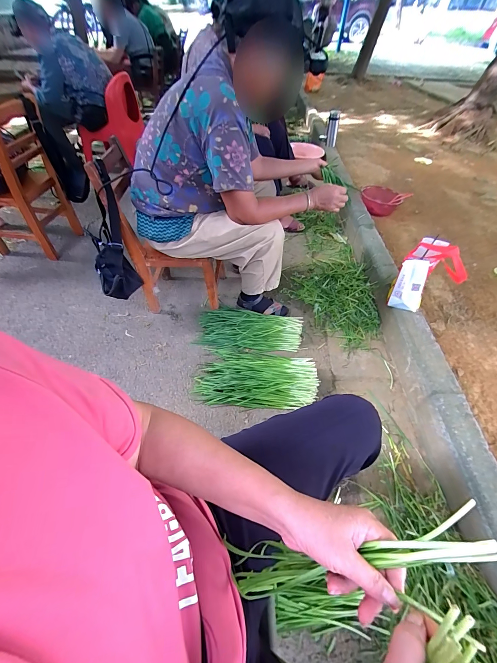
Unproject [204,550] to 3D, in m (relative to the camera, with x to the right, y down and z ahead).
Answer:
(-0.050, 0.246, 0.316)

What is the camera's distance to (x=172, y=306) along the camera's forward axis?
1240mm

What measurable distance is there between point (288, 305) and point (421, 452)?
2.381 ft

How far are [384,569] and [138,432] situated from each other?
0.27 meters

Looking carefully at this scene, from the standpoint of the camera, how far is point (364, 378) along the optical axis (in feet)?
3.44

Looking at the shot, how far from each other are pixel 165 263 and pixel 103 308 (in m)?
0.40

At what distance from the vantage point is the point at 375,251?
1359 millimetres

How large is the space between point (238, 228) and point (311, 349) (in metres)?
0.55

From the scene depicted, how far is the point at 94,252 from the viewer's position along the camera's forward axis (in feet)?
4.85

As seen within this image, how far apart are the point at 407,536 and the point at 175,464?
764 mm

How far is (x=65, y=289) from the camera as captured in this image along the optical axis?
1271mm

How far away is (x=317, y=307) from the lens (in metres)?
1.27

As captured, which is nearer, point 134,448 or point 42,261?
point 134,448

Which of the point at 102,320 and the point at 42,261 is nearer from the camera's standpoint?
the point at 102,320

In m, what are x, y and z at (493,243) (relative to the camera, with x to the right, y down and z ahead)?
(1.369, -0.492, 1.568)

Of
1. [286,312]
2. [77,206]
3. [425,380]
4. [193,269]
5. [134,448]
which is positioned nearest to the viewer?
[134,448]

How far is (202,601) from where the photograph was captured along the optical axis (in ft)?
0.91

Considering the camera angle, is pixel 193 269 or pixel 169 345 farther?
pixel 193 269

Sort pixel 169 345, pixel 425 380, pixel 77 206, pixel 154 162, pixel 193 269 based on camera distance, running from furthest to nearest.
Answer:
1. pixel 77 206
2. pixel 193 269
3. pixel 169 345
4. pixel 425 380
5. pixel 154 162

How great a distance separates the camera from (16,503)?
0.16 metres

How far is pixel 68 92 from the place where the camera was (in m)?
1.63

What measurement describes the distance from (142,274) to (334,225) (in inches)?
48.34

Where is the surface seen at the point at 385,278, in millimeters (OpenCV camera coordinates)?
(596, -231, 1226)
